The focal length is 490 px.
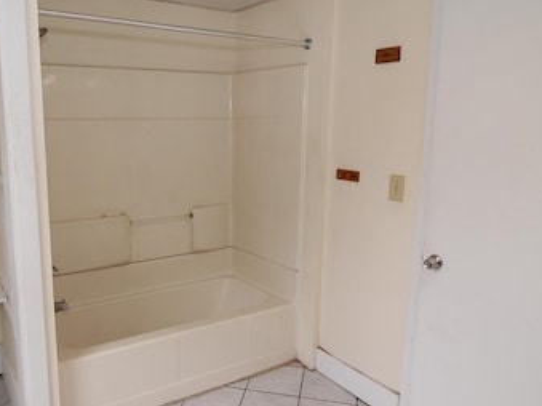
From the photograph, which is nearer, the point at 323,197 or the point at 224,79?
the point at 323,197

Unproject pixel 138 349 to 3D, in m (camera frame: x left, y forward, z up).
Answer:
(0.64, 2.26, -0.71)

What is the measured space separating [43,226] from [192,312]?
62.6 inches

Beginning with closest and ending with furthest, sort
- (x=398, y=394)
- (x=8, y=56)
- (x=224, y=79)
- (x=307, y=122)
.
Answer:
(x=8, y=56) < (x=398, y=394) < (x=307, y=122) < (x=224, y=79)

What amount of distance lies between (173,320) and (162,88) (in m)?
1.51

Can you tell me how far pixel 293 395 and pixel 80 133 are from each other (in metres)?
1.90

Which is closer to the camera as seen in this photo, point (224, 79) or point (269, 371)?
point (269, 371)

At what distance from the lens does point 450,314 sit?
2.10m

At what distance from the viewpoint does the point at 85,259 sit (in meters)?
2.83

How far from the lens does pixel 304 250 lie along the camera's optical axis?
2.83 m

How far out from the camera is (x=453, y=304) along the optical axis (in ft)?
6.84

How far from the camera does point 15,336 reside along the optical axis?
6.44 feet

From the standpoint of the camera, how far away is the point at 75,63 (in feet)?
8.83

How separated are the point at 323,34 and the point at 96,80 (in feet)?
4.28

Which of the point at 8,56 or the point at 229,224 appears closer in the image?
the point at 8,56

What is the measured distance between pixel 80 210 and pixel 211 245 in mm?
937

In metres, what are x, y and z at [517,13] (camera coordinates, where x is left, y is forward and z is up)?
(-0.85, 1.85, 0.66)

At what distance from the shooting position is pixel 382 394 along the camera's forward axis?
2431 mm

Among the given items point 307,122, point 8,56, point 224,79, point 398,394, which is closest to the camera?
point 8,56

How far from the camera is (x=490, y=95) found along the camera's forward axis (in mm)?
1936

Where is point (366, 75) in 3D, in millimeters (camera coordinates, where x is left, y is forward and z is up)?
(-452, 2454, 611)

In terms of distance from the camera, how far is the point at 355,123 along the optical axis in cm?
253

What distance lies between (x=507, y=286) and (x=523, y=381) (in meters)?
0.35
